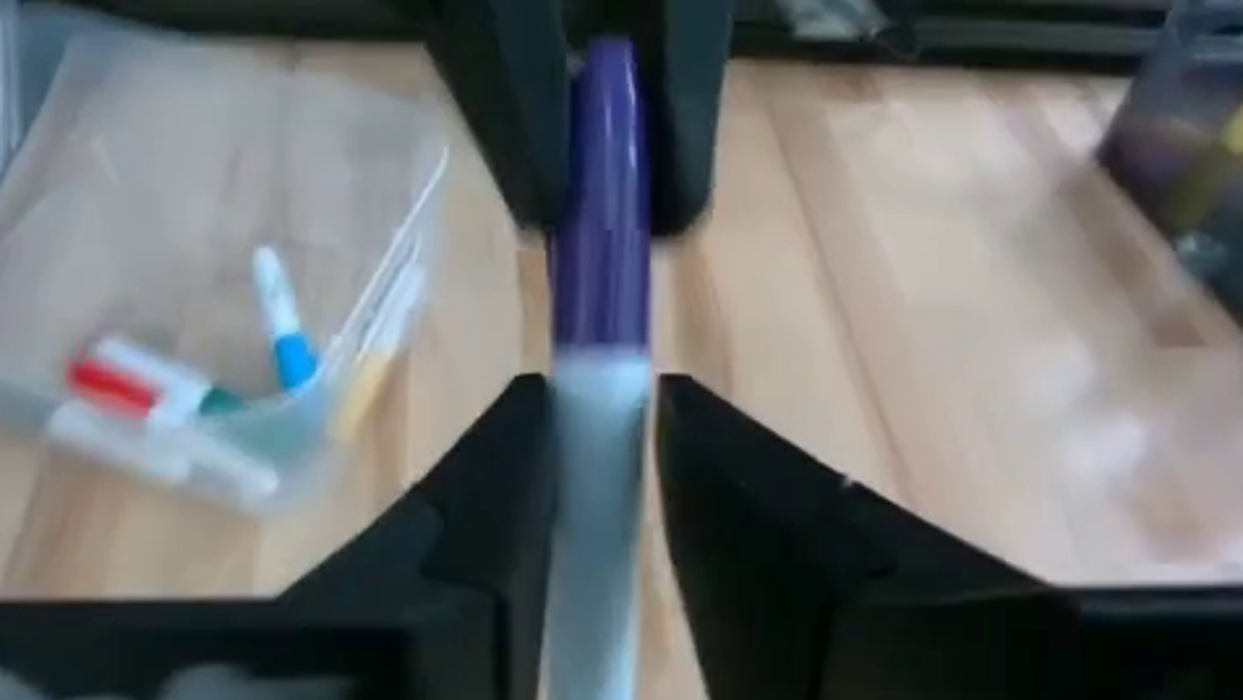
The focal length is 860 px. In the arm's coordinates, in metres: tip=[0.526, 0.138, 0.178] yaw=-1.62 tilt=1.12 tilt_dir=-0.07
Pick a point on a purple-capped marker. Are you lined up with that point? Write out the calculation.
Purple-capped marker: pixel (601, 246)
Going straight down, the gripper lands at: (624, 422)
Gap right in the image ~ -0.004 m
Gap up in the image ~ 0.010 m
Image right, in the arm's axes = (cos(yaw), sin(yaw)) = (cos(-1.62), sin(-1.62)) = (-0.049, -0.999)
Image up, in the arm's axes = (-sin(yaw), cos(yaw)) = (0.999, -0.049)
Move = gap right * image right + gap up * image up = -0.004 * (-0.049, -0.999) + 0.010 * (0.999, -0.049) = (0.010, 0.004) m
New position = tip + move = (0.526, 0.138) + (0.010, 0.004) = (0.536, 0.142) m
Length of the move = sqrt(0.010**2 + 0.004**2) = 0.011 m
Lined up (within 0.02 m)? 0.011 < 0.02, so yes
